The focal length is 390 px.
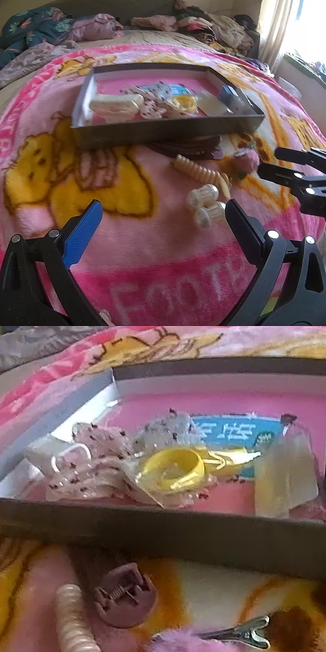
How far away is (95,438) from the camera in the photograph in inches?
10.58

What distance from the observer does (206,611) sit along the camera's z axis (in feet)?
0.570

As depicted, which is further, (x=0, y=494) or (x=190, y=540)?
(x=0, y=494)

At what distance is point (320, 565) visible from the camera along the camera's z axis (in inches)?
6.46

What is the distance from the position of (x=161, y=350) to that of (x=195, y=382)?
0.650 feet

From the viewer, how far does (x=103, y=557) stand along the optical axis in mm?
225

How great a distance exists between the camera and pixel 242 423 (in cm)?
30.4

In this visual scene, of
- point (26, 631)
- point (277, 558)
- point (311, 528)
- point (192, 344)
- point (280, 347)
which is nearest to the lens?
point (311, 528)

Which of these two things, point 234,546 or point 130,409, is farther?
point 130,409

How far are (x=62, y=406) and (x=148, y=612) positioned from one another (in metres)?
0.255

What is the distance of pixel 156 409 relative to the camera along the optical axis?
374mm

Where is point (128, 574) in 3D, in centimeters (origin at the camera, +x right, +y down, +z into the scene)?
(-1.6, 3.8, 16.8)

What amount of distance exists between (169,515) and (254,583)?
0.173 feet

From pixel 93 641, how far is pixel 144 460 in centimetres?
11.3

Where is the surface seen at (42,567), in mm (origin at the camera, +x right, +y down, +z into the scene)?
(-79, 47, 237)

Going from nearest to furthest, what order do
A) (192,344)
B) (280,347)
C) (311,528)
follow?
1. (311,528)
2. (280,347)
3. (192,344)

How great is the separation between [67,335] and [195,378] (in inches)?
24.44

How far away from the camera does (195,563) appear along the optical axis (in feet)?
0.656

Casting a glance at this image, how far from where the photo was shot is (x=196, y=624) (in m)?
0.169

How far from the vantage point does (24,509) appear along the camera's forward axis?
232 millimetres

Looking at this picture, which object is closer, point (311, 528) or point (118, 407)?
point (311, 528)

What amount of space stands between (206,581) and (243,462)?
0.084 m

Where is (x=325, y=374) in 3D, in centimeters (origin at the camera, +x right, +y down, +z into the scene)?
(14.2, -11.3, 32.1)
